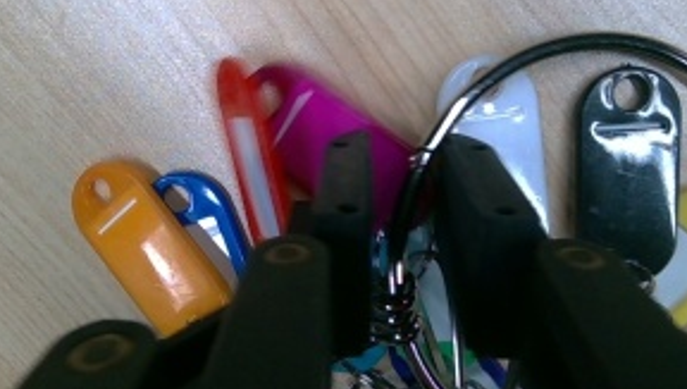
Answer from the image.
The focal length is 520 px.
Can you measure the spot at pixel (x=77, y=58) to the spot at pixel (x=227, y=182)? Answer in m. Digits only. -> 0.043
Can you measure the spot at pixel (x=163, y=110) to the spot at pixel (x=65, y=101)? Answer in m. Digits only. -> 0.022
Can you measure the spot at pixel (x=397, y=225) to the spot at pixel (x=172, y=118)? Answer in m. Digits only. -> 0.060
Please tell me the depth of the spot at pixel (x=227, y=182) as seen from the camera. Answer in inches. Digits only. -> 4.7
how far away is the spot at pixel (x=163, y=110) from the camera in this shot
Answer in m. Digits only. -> 0.116
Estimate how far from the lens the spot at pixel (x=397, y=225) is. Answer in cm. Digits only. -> 8.8
